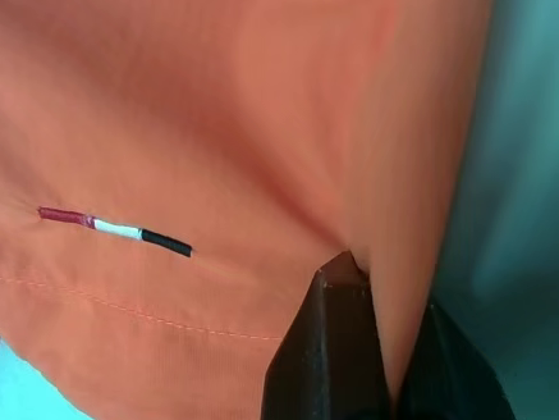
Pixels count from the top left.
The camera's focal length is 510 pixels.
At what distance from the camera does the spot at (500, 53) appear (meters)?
approximately 0.073 meters

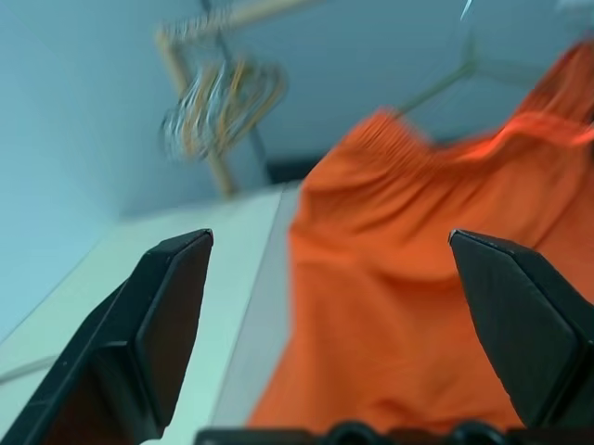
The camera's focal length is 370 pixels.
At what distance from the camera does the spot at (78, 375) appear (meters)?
approximately 0.058 meters

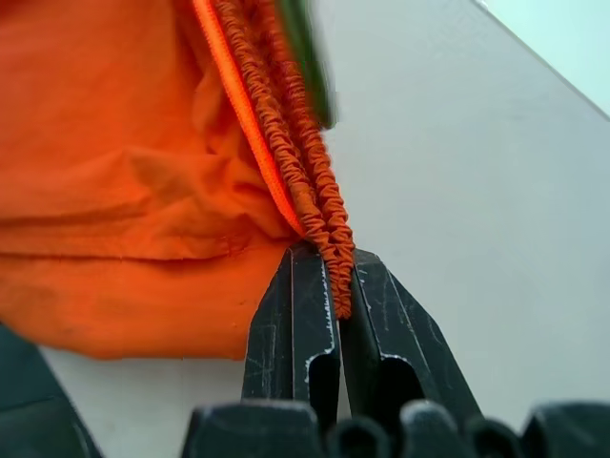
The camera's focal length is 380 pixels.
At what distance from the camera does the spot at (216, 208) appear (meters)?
approximately 0.116 meters

